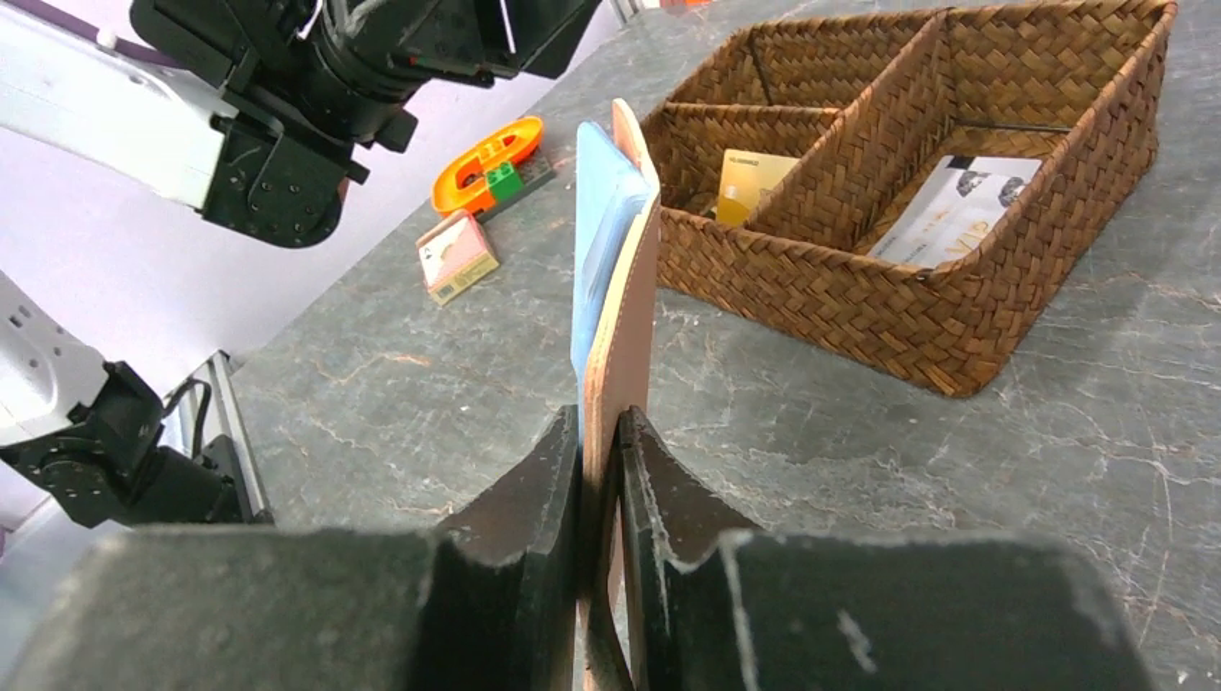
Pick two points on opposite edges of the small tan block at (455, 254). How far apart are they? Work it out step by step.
Physical size ≈ 6.8 cm
Endpoints: (423, 276), (484, 235)
Size in the image = √((484 − 423)² + (276 − 235)²) = 73 px
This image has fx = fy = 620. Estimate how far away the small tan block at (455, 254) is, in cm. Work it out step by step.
Depth = focal length × physical size / size in the image = 620 × 6.8 / 73 = 57.8 cm
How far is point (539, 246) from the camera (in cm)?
54.9
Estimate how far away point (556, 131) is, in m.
0.705
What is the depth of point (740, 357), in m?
0.359
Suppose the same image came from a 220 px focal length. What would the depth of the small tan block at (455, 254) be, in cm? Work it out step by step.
Depth = focal length × physical size / size in the image = 220 × 6.8 / 73 = 20.5 cm
